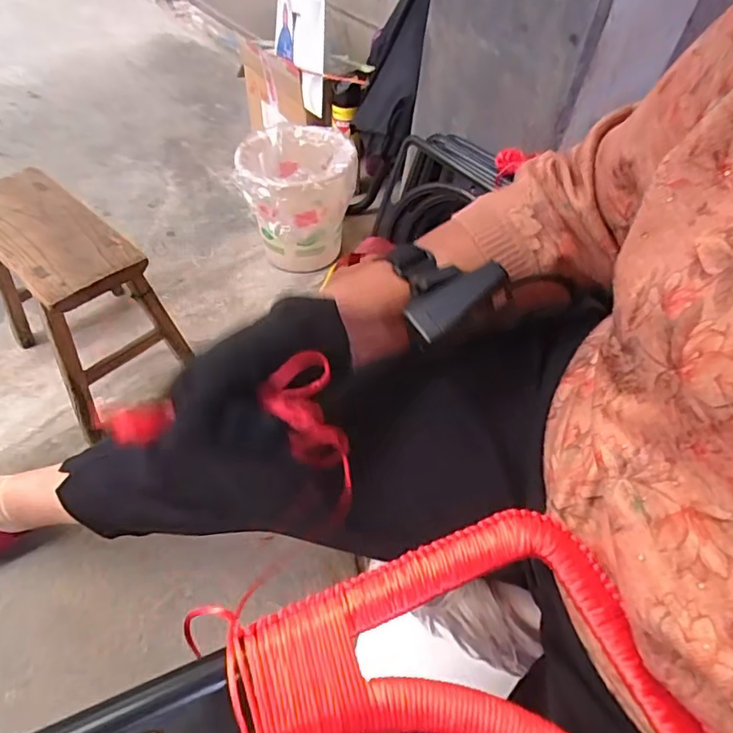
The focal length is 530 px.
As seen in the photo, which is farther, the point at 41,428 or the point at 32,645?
the point at 41,428

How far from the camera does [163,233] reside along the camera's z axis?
113.8 cm

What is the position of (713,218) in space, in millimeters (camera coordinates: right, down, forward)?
(140, -61, 224)

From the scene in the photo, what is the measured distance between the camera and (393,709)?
0.755 feet

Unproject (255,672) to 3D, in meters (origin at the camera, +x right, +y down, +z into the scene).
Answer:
(-0.046, 0.124, 0.224)

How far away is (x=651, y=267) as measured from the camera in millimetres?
242

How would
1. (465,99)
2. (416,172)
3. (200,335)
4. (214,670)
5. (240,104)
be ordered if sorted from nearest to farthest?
(214,670) < (465,99) < (416,172) < (200,335) < (240,104)

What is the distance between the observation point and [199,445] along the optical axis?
32.3cm

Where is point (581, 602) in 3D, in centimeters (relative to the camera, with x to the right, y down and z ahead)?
(9.9, 10.9, 26.7)

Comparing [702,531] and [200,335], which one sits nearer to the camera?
[702,531]

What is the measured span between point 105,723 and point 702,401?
10.11 inches

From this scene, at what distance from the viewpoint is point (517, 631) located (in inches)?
14.97

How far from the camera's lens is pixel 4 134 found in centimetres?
132.0

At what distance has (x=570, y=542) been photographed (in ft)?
0.917

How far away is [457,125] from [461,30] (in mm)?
127

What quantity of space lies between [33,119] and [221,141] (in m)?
0.562

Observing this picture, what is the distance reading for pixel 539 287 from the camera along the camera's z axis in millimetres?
361

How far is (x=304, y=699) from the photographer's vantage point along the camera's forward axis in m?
0.222

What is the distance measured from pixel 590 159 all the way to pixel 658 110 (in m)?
0.053

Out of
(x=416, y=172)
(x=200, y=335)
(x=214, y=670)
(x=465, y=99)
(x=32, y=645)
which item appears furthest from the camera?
(x=200, y=335)

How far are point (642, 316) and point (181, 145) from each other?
138.8 cm

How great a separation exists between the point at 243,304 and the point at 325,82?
0.464 meters
